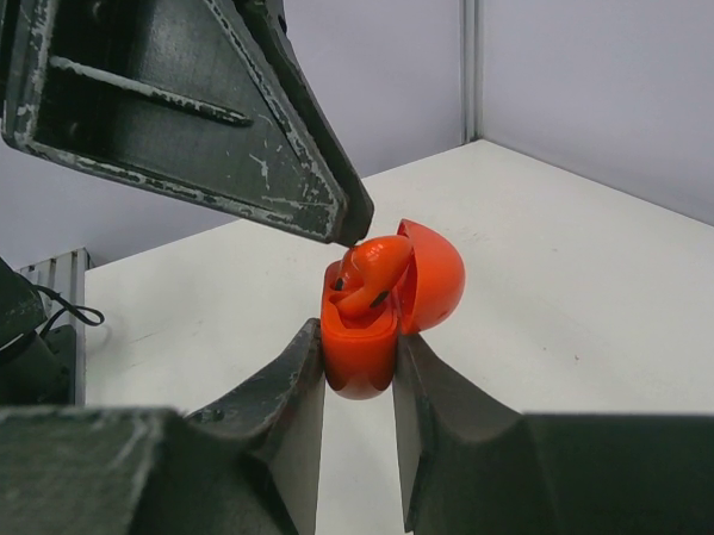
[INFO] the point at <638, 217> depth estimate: 582 millimeters
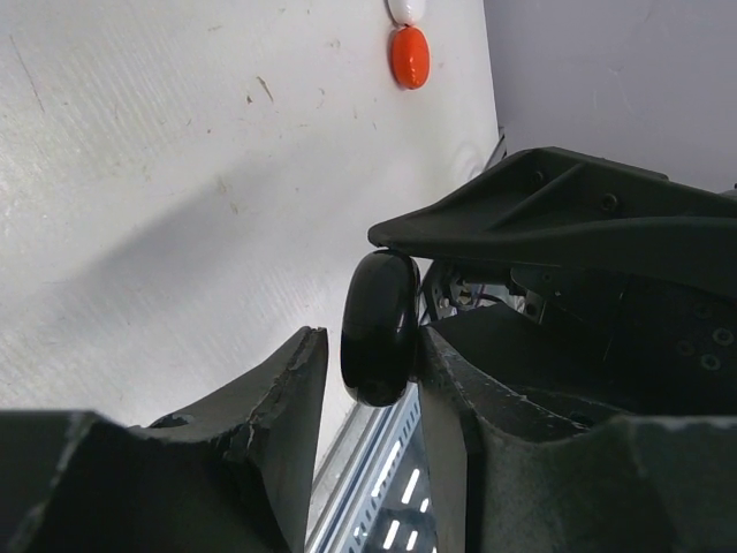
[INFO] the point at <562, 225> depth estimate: 148 millimeters
